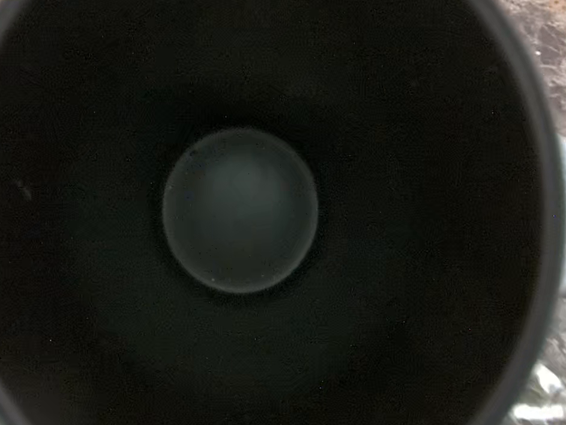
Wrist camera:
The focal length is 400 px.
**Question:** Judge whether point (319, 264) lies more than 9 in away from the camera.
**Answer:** no

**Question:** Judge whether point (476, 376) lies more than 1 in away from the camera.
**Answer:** yes

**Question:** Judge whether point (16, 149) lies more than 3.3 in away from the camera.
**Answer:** no

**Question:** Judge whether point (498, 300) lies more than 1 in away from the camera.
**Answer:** yes

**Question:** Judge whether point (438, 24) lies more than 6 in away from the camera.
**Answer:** no

